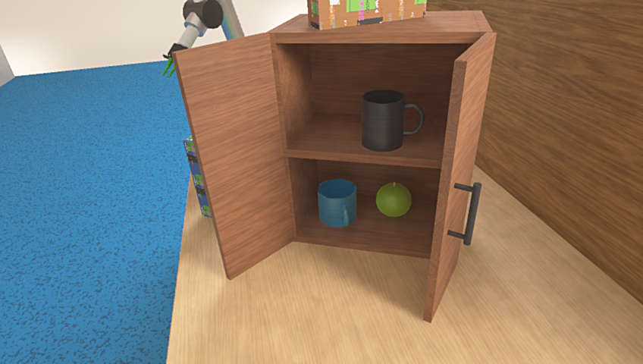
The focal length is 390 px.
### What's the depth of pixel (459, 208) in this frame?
about 64.6 cm

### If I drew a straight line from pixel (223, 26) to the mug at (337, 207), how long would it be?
about 91.1 cm

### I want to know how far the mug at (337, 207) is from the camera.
about 85.9 cm

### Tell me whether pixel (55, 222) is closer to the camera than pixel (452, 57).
nope

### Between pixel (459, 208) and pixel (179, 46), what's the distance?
about 106.2 cm

